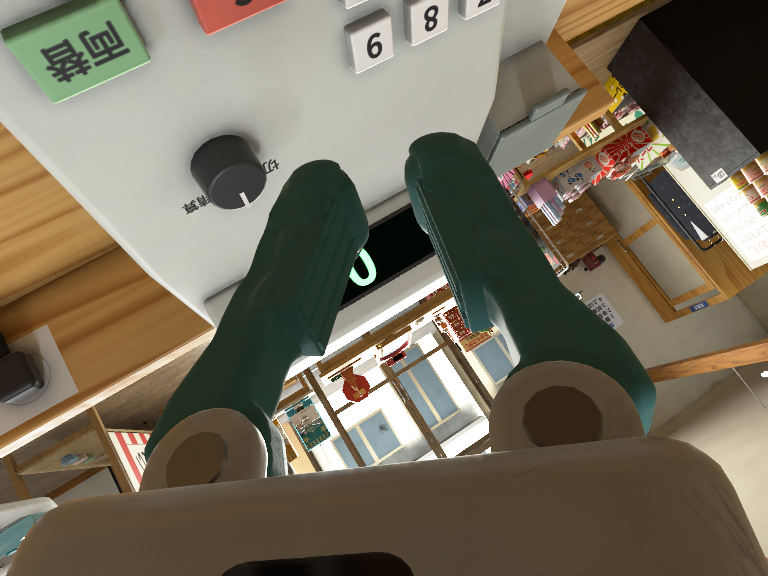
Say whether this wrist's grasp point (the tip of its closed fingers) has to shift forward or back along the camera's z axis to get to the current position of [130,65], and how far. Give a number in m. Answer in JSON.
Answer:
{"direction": "forward", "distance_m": 0.070}

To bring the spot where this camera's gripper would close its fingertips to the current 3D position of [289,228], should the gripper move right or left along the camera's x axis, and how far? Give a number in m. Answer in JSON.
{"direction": "left", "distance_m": 0.020}

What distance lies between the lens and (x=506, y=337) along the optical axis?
0.086m

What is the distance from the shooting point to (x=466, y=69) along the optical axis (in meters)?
0.301

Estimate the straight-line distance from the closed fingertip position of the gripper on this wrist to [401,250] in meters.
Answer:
0.254

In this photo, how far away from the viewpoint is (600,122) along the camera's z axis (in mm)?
2702

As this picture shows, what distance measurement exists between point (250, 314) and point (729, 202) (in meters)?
5.069

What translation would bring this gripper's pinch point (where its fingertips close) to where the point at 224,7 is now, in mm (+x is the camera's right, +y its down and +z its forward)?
(-59, -81, 72)

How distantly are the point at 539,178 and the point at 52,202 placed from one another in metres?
2.191

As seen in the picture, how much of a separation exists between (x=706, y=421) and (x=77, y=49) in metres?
6.312

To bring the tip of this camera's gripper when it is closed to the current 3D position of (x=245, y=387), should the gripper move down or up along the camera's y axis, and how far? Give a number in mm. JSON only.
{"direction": "down", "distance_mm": 39}

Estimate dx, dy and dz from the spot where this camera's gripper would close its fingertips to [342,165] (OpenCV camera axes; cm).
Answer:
(-2.5, -4.8, 18.4)

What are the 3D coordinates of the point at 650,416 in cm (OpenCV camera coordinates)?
(3.5, 1.7, 6.9)

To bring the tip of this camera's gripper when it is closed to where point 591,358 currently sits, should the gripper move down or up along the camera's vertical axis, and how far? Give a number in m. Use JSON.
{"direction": "down", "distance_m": 0.033}

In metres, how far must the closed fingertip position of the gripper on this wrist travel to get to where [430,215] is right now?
0.024

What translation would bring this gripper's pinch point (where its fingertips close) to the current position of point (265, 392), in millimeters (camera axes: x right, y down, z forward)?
(-21, 41, -31)

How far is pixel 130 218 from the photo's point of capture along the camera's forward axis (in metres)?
0.251

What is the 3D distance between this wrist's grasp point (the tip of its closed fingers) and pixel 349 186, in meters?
0.011

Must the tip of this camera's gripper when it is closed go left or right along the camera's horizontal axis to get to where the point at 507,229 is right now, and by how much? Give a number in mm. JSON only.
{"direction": "right", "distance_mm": 21}

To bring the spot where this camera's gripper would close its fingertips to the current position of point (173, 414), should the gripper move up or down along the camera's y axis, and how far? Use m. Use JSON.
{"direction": "down", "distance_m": 0.043}
